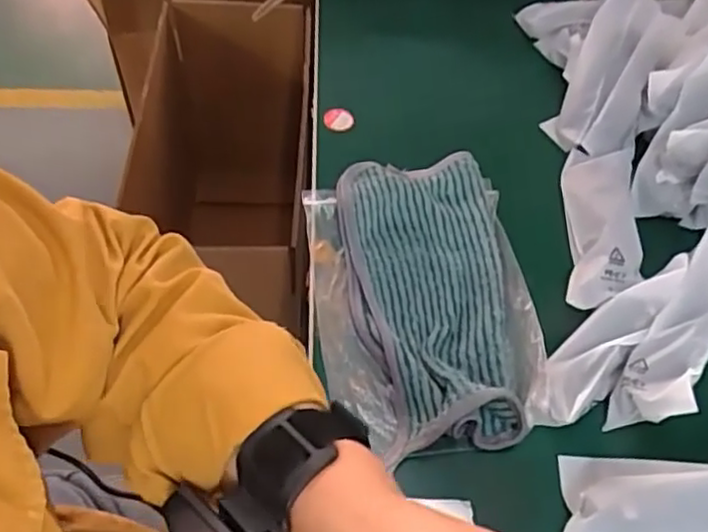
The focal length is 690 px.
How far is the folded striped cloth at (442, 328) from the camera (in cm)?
46.3
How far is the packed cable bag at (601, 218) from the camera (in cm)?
50.0
